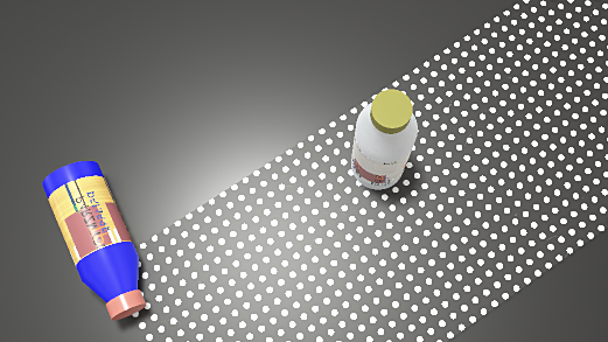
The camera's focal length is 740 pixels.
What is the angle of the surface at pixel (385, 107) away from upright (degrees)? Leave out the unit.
90
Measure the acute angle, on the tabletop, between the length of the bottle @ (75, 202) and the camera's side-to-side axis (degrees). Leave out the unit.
64
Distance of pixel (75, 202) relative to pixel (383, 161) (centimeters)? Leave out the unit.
25.6
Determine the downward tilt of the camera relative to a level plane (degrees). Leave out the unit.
74
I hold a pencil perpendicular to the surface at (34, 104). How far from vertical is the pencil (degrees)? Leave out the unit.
0
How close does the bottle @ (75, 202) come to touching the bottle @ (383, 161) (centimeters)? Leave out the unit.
20.0
